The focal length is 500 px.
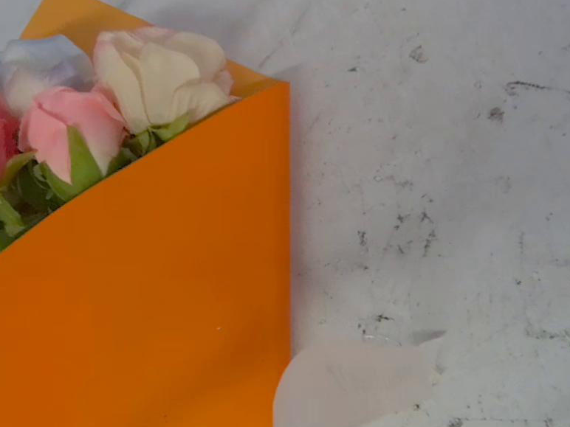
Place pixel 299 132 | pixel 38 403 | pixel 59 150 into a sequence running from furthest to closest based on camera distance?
pixel 299 132
pixel 59 150
pixel 38 403

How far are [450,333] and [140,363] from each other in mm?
157

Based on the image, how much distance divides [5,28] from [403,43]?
0.294 metres

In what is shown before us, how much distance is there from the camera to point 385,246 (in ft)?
0.890

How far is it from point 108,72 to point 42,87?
3.8 cm

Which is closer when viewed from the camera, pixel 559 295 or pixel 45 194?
pixel 559 295

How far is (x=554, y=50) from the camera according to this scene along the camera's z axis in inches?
11.18

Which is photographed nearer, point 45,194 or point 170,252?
point 170,252

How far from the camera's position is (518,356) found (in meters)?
0.240

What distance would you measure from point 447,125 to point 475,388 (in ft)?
0.434

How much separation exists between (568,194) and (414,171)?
0.076 metres

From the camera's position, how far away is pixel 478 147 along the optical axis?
0.906 feet

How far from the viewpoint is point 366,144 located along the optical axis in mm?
291

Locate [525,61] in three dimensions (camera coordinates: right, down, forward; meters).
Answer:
(0.131, -0.076, 0.285)

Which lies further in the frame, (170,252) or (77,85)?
(77,85)

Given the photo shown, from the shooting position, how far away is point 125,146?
28.5 centimetres

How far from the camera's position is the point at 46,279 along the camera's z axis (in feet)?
0.835

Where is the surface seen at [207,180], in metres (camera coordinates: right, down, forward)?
(-0.042, -0.015, 0.264)

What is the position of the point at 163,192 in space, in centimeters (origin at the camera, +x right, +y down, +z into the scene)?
(-6.5, -0.9, 26.3)

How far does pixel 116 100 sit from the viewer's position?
0.941 ft

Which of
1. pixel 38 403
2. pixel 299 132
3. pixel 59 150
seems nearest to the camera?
pixel 38 403

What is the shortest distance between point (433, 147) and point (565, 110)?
6.8cm

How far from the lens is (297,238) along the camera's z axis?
0.930 feet
